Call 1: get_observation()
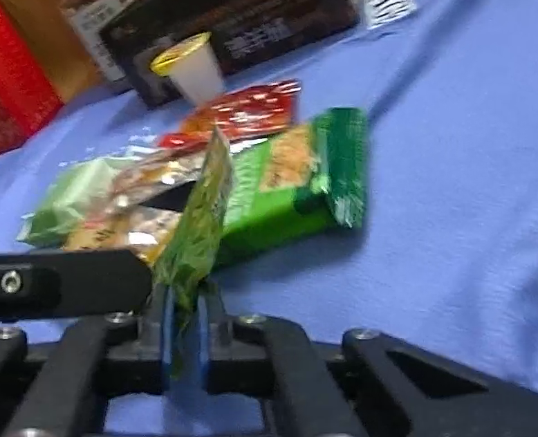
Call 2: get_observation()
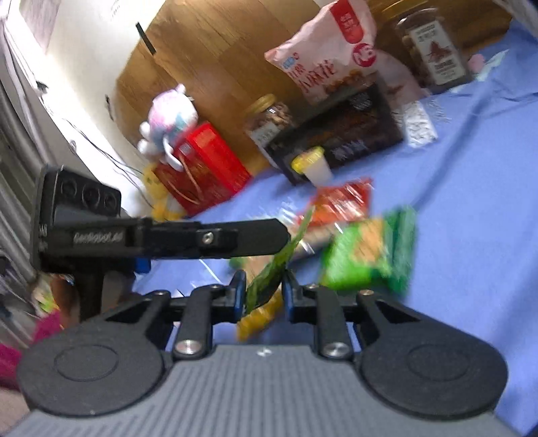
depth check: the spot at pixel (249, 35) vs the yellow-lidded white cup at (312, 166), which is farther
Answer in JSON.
{"estimate": "spot at pixel (249, 35)"}
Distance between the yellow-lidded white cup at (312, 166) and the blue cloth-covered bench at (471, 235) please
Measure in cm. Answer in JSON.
{"estimate_cm": 22.2}
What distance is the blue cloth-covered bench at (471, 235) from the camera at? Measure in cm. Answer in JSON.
{"estimate_cm": 12.1}
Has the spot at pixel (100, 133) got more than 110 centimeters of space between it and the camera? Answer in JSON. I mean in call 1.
{"estimate": false}
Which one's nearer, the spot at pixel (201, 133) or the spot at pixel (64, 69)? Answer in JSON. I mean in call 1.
{"estimate": "spot at pixel (201, 133)"}
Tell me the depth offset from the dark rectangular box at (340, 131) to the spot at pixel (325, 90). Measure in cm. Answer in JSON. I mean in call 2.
{"estimate_cm": 9.8}
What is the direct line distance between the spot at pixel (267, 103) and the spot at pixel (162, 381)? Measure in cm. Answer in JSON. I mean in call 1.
{"estimate_cm": 21.8}
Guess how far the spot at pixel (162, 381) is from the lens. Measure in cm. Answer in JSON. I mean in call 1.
{"estimate_cm": 8.7}
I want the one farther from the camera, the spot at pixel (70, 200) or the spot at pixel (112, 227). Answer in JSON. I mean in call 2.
{"estimate": "spot at pixel (70, 200)"}
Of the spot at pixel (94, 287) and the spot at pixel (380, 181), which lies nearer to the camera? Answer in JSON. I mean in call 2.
{"estimate": "spot at pixel (94, 287)"}
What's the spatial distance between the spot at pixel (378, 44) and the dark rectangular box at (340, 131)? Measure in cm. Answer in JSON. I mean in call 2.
{"estimate_cm": 20.2}
